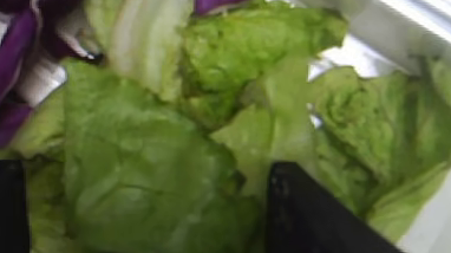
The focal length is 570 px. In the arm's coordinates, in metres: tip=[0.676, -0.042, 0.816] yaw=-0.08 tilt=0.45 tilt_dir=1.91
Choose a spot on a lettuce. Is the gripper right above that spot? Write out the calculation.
Lettuce: pixel (151, 177)
Where the gripper would land: (147, 206)
Offset right in the picture ≈ 0.001 m
Offset up in the picture ≈ 0.005 m
Picture right, in the arm's axes = (cos(yaw), sin(yaw)) = (cos(-0.08), sin(-0.08)) = (0.997, -0.080)
Picture up, in the arm's axes = (-sin(yaw), cos(yaw)) = (0.080, 0.997)
Move = offset right × picture right + offset up × picture up = 0.001 × (0.997, -0.080) + 0.005 × (0.080, 0.997) = (0.001, 0.005) m
Goal = tip + move = (0.676, -0.042) + (0.001, 0.005) = (0.677, -0.037) m
Length of the move = √(0.001² + 0.005²) = 0.005 m
Lined up (within 0.02 m)? 0.005 < 0.02, so yes
